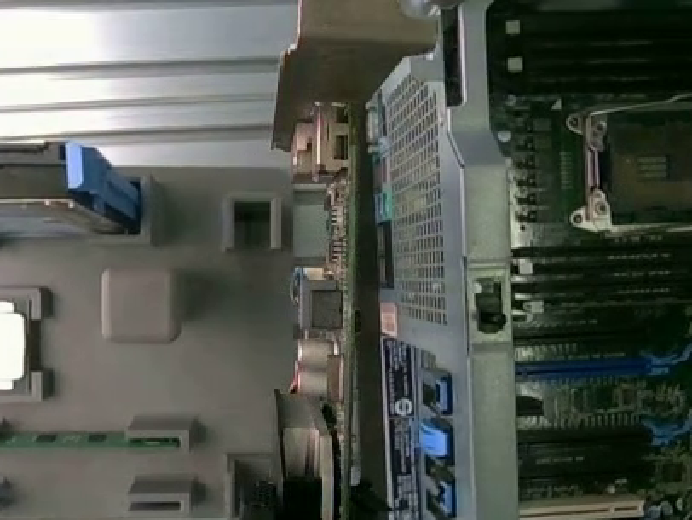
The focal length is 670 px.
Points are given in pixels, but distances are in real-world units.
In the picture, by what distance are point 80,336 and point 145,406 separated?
56 millimetres

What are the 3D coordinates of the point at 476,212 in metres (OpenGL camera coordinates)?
(0.046, 0.017, -0.245)

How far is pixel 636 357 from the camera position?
41.0cm

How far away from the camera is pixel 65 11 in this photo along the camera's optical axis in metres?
0.39

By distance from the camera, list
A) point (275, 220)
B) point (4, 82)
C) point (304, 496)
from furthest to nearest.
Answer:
point (4, 82) > point (275, 220) > point (304, 496)

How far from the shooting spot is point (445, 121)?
26.1 centimetres

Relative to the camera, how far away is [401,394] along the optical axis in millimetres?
394

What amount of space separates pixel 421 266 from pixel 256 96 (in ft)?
0.55

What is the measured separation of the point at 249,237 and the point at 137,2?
0.516ft

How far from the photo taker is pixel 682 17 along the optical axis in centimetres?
41.8

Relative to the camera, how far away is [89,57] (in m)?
0.39

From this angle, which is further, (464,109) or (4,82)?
(4,82)

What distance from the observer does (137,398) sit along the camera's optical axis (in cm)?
38.4

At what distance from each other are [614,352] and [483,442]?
20.0cm

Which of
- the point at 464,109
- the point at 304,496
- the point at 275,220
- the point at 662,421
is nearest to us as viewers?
the point at 304,496

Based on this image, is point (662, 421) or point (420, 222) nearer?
point (420, 222)

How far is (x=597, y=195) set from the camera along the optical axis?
1.340 feet

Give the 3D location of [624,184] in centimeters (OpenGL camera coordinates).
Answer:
(16.2, 4.3, -41.1)

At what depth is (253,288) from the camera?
1.301ft

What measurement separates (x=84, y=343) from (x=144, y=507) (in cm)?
10.1

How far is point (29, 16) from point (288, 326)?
240 millimetres

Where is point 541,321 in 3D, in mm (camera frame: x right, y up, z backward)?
(113, -36, -403)

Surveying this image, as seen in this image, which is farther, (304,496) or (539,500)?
(539,500)
